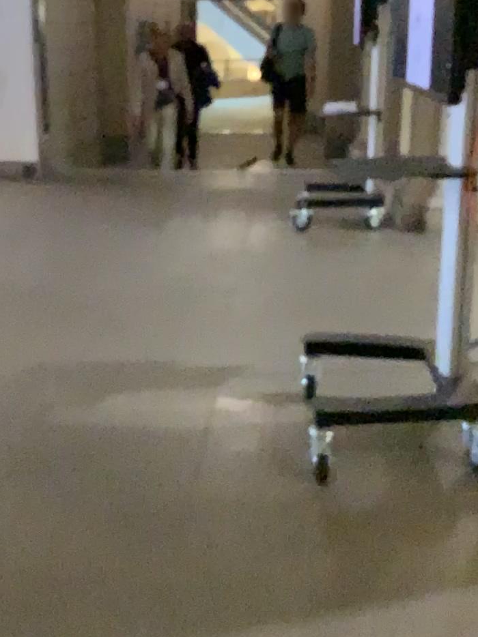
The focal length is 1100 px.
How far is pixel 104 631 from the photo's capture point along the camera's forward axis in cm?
250

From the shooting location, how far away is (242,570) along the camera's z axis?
280cm

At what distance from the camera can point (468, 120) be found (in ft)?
11.1

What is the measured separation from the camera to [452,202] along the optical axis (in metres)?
3.53

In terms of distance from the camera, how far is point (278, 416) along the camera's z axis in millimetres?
3899

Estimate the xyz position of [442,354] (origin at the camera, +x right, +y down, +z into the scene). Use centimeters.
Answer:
(66, 12, 361)

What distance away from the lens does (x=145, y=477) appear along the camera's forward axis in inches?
133

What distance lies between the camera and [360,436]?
3.66 m

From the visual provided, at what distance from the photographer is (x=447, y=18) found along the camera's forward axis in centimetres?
288

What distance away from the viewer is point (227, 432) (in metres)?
3.75
